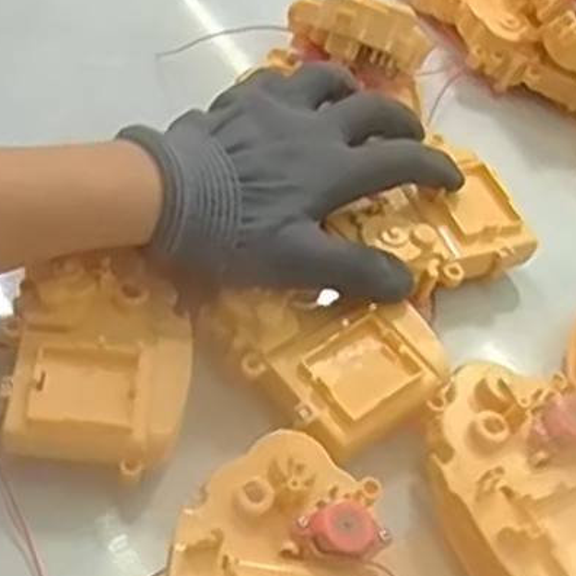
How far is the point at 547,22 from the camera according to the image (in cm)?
49.6

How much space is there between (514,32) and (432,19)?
0.194 feet

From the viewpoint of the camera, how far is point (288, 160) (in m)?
0.37

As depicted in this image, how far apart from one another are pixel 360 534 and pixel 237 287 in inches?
4.24

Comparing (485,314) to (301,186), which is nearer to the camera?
(301,186)

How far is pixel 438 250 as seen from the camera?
16.15 inches

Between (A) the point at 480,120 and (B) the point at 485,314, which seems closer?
(B) the point at 485,314

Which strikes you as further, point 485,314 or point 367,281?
point 485,314

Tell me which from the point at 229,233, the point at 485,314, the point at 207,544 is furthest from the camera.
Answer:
the point at 485,314

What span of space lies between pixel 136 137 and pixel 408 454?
0.557 feet

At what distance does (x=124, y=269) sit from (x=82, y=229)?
33 mm

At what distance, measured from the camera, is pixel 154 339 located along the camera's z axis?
1.183 feet

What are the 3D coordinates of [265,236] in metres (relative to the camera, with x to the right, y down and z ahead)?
(-0.009, -0.020, 0.359)

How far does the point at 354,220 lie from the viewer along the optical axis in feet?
1.34

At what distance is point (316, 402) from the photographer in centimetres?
35.8

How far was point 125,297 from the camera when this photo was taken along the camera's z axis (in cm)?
36.9

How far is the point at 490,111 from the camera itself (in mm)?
526

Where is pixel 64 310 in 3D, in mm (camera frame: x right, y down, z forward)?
(-89, 9, 359)

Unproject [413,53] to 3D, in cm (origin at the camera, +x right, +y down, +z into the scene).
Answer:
(6.2, -11.8, 46.3)

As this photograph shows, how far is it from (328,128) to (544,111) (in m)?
0.19

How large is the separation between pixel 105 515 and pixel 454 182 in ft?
0.71

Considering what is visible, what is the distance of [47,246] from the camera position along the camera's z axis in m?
0.35

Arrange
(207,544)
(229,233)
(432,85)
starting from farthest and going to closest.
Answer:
1. (432,85)
2. (229,233)
3. (207,544)
